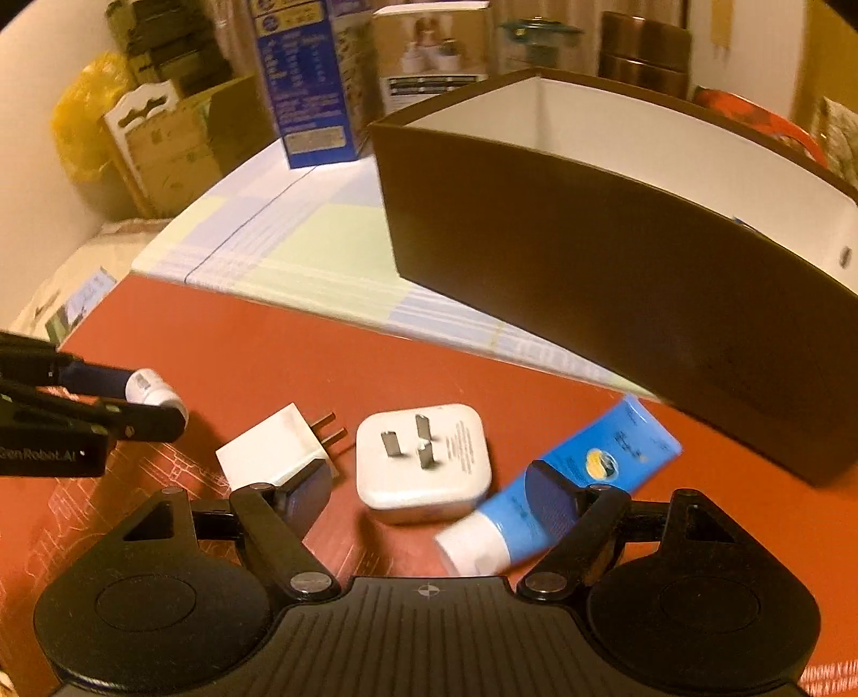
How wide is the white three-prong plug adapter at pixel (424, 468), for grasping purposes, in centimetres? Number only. 6
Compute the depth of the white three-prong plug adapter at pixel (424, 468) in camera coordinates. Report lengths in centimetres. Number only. 17
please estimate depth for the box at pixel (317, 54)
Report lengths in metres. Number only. 0.32
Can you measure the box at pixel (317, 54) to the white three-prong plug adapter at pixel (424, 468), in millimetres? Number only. 424
